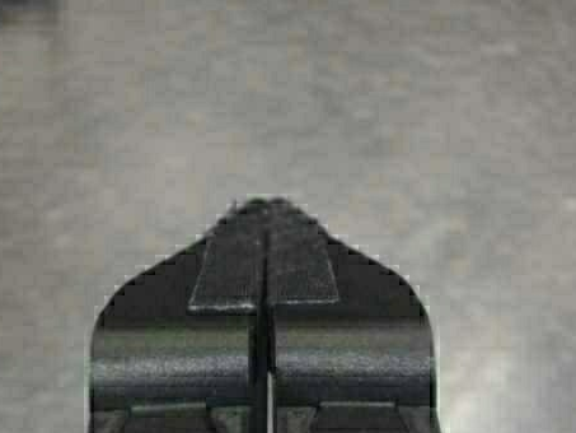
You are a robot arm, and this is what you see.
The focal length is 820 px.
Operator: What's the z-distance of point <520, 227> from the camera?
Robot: I'd say 26 inches.
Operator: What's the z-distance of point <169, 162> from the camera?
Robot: I'd say 29 inches.
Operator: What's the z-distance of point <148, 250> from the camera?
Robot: I'd say 26 inches.
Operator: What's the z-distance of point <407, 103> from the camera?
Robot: I'd say 34 inches.
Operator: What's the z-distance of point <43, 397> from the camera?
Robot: I'd say 20 inches.
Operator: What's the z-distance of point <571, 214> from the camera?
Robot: I'd say 26 inches.
